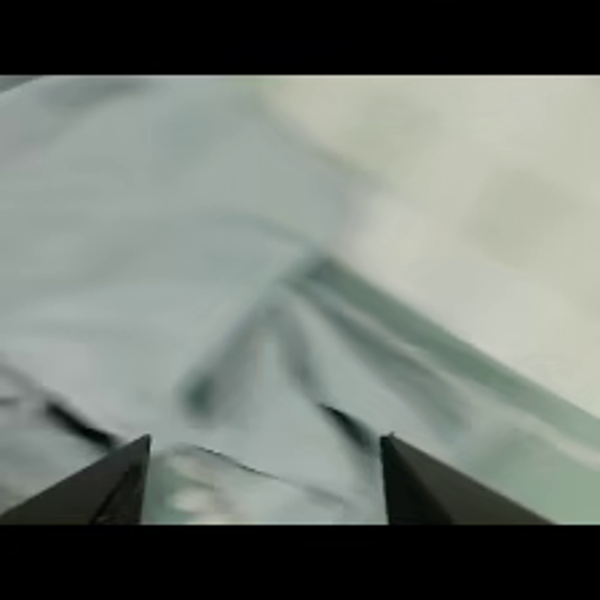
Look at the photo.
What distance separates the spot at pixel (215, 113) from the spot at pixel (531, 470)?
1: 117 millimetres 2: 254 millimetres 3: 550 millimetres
2
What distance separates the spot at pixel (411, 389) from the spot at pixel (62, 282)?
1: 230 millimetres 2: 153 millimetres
1
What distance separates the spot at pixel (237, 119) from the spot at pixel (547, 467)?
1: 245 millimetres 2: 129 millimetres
1
